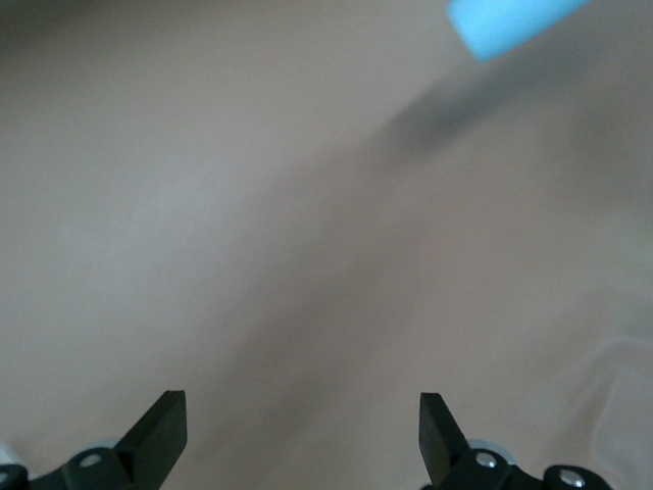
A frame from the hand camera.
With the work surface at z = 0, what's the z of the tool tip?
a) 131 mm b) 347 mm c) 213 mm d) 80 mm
b)
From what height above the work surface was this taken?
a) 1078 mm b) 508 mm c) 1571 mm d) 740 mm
b)
